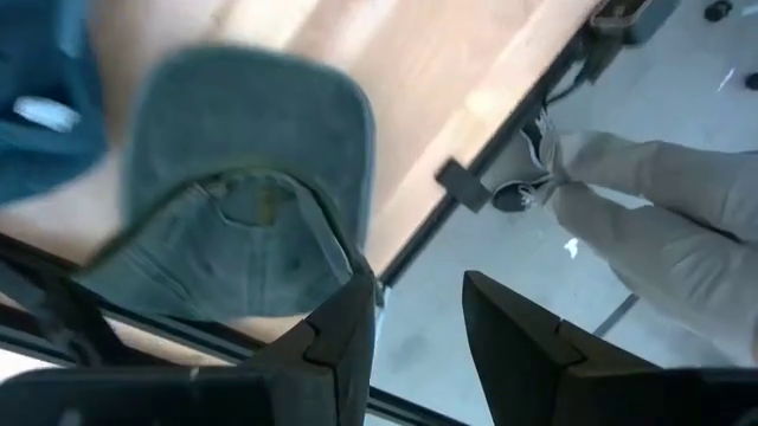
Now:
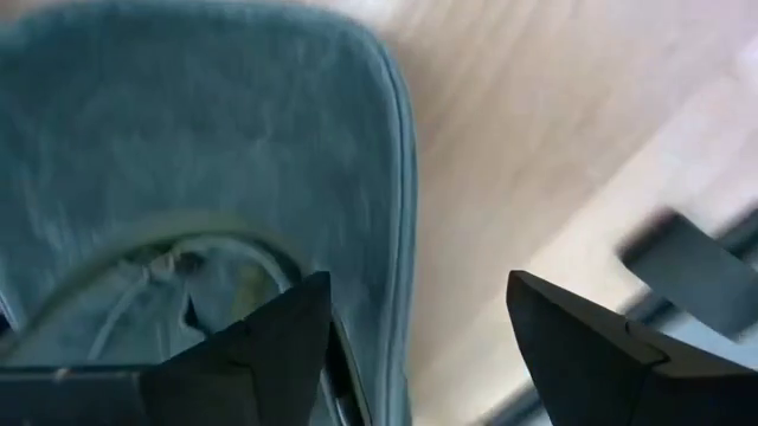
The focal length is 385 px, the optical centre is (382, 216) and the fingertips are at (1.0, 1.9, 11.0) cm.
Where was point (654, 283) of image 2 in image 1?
[448, 188]
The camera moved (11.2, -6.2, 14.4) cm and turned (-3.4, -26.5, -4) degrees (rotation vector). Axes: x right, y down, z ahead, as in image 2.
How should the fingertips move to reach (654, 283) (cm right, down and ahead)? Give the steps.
In image 1: (448, 188)
Lens distortion: small
Without the rotation = (448, 188) rotated by (3.4, 26.5, 4) degrees = (669, 169)
Disparity in y = 169 - 283 = -114 px
Pixels from centre = 169 - 216 = -47 px
Depth = (focal length · move down - pixels from centre · move ahead) / disparity = (385 · (-6.2) - (-47) · 14.4) / (-114) = (-2387 - (-676.8)) / (-114) = -1710.2 / (-114) = 15.0 cm
Right of the camera ≈ 10.8 cm
Down from the camera ≈ 2.6 cm
Offset = (right, down, depth) - fingertips = (10.8, 2.6, 15.0) - (1.0, 1.9, 11.0) = (9.8, 0.7, 4.0) cm
Between the fingers? no
